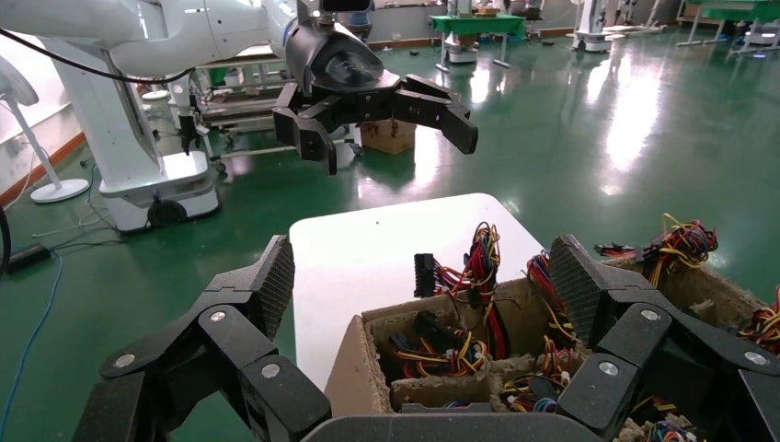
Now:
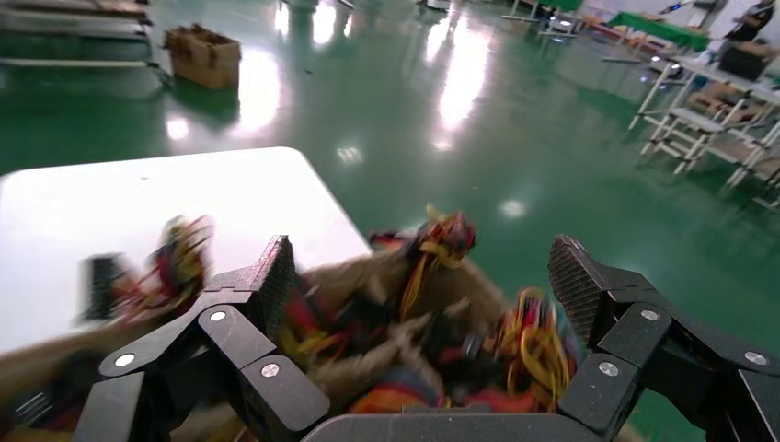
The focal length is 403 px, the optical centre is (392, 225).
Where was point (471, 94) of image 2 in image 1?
[645, 131]
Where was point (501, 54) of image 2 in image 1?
[680, 84]
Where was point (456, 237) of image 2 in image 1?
[698, 239]
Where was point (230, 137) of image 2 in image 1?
[409, 194]
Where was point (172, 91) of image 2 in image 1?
[362, 160]
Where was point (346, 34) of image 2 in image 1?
[501, 91]
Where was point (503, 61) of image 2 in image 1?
[682, 91]
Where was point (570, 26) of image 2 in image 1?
[775, 37]
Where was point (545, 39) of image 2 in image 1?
[740, 58]
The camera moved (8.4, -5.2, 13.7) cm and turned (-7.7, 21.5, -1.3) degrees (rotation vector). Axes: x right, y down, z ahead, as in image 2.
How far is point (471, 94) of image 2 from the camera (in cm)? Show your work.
Same point in image 1: (645, 131)
Lens distortion: small
Without the rotation = (645, 131) rotated by (7.7, -21.5, 1.3) degrees = (475, 93)
Parallax in x = 475 - 471 = 4 px, too small to triangulate
Depth: about 350.6 cm
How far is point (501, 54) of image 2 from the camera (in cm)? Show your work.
Same point in image 1: (680, 84)
Lens distortion: small
Without the rotation = (680, 84) rotated by (7.7, -21.5, 1.3) degrees = (504, 54)
Parallax in x = 504 - 501 = 3 px, too small to triangulate
Depth: about 477.6 cm
